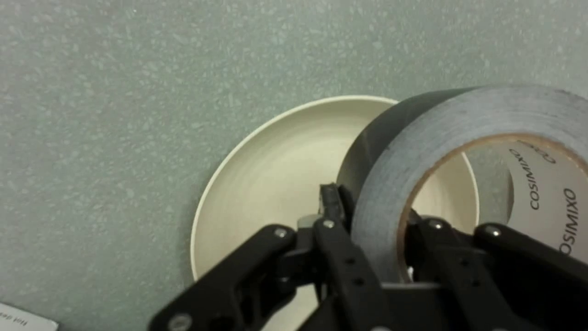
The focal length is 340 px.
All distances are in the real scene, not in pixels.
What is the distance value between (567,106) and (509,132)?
2.1 centimetres

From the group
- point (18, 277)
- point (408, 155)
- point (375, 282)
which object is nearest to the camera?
point (375, 282)

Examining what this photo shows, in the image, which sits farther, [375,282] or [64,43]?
[64,43]

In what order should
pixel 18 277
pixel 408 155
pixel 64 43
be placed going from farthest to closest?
pixel 18 277 → pixel 64 43 → pixel 408 155

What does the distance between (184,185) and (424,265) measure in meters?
0.212

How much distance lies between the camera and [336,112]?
263mm

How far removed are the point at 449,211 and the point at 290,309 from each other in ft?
0.581

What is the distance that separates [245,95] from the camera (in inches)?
10.47

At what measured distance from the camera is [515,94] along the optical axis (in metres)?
0.118

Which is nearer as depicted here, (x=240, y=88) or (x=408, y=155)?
(x=408, y=155)

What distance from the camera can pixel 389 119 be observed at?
0.476 ft

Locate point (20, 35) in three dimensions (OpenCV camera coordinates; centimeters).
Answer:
(-18.2, -8.7, 22.4)

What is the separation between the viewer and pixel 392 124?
0.442 feet

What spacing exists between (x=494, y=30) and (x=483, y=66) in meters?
0.031

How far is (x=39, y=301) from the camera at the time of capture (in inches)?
11.06

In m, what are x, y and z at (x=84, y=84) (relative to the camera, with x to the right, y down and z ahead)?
(-0.150, -0.059, 0.240)

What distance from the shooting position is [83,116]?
0.810ft

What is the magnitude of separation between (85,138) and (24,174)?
2.02 inches

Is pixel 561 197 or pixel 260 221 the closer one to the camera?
pixel 561 197

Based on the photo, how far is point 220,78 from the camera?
0.258 metres

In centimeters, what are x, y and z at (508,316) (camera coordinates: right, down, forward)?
(4.7, 3.3, 7.5)

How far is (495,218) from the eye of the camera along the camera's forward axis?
0.356 meters

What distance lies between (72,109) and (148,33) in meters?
0.078
